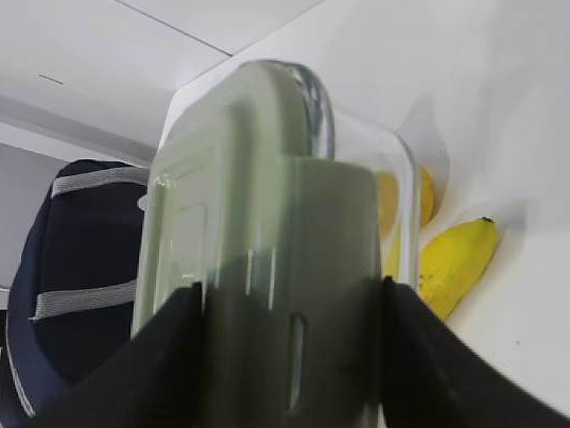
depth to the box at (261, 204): 109mm
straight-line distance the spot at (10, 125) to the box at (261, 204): 1382mm
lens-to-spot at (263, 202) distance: 108mm
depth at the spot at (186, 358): 97mm
